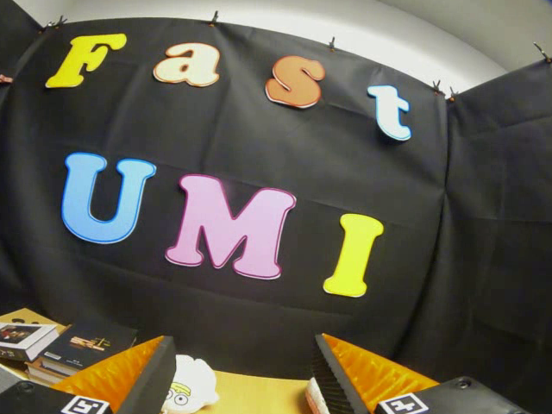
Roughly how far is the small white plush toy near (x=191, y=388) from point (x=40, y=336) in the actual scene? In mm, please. 374
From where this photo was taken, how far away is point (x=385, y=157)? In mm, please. 1023
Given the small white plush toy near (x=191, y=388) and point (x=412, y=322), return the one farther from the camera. point (x=412, y=322)
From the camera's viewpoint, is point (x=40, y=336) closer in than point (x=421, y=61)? Yes
